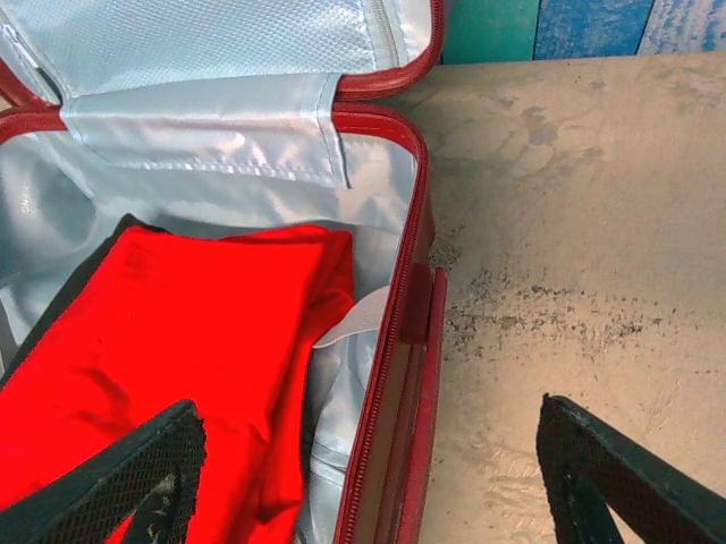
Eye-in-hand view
The z-distance from the camera to pixel column 184, row 104 is 0.34 m.
When pixel column 633, row 287 and pixel column 33, row 108 are compared by camera distance, the farther is pixel column 33, row 108.
In camera coordinates, the sandy tabletop at column 566, row 227 has a depth of 0.36 m.
